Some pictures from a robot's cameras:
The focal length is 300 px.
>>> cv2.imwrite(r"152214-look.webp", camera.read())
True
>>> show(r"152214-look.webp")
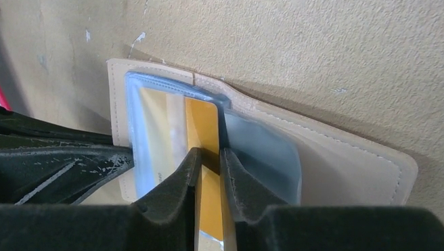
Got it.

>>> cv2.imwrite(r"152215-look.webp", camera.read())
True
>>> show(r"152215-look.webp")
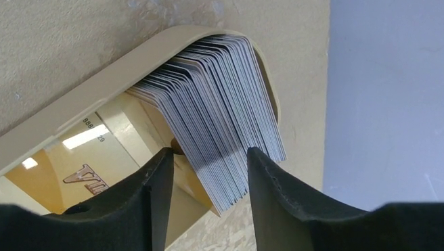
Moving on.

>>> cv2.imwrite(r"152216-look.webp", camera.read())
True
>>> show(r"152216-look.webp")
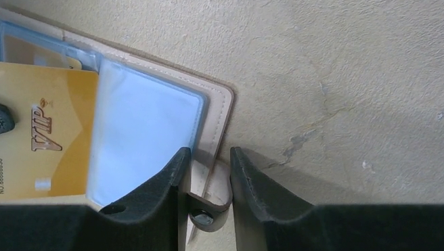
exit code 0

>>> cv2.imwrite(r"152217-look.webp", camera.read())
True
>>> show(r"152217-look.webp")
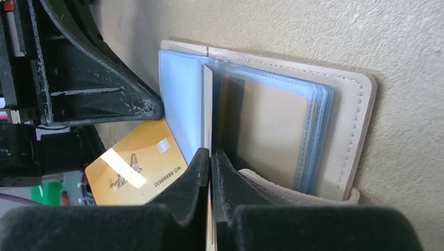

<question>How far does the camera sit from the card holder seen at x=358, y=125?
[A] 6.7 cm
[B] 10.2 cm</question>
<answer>B</answer>
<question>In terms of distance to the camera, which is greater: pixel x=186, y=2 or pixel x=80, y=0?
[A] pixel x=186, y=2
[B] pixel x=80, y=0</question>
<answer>B</answer>
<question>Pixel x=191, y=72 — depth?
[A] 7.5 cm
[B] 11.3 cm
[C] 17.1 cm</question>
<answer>C</answer>
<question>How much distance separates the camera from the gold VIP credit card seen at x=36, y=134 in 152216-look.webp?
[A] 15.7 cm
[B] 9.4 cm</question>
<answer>A</answer>
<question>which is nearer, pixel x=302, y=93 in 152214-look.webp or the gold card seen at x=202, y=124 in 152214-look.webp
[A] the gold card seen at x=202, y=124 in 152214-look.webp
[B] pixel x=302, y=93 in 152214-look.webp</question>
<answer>B</answer>
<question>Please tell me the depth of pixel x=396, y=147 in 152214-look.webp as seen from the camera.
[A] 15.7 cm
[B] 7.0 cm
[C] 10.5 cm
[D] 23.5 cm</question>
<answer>C</answer>
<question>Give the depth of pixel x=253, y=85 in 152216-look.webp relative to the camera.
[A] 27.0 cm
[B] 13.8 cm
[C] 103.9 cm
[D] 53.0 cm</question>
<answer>B</answer>
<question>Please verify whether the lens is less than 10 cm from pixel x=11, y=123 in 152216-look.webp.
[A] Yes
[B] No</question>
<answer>B</answer>
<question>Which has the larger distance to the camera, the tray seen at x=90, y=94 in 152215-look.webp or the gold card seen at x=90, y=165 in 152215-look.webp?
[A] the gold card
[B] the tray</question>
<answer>A</answer>
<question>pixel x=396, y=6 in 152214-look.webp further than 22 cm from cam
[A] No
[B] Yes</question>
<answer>A</answer>
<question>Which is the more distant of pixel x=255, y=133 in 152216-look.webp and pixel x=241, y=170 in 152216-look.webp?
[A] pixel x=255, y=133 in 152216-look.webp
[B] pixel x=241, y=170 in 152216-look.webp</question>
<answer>A</answer>
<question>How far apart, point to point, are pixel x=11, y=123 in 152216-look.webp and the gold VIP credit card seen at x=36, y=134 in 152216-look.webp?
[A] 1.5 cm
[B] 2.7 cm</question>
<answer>A</answer>
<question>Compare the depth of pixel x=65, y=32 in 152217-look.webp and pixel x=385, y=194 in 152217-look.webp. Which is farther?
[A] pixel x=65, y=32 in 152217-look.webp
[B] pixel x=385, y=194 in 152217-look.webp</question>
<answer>A</answer>
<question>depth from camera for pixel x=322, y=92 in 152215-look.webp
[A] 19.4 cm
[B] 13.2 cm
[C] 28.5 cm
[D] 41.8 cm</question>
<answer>C</answer>
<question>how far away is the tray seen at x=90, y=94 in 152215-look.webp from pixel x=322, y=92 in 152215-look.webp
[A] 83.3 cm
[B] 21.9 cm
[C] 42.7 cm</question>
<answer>B</answer>
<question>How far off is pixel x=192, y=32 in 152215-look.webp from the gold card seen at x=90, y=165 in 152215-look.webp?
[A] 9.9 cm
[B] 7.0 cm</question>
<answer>A</answer>
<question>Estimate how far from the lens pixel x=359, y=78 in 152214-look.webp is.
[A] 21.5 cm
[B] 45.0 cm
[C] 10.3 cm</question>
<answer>C</answer>
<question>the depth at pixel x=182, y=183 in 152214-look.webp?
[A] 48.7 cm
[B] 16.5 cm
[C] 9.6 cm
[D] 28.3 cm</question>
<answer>C</answer>
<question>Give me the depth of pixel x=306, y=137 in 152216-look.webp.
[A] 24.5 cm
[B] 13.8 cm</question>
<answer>B</answer>
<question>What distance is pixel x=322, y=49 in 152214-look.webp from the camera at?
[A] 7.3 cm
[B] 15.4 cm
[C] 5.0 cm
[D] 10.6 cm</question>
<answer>D</answer>
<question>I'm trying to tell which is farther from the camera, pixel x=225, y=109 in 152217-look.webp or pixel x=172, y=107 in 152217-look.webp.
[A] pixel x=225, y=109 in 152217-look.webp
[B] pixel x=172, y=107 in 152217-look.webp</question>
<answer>B</answer>
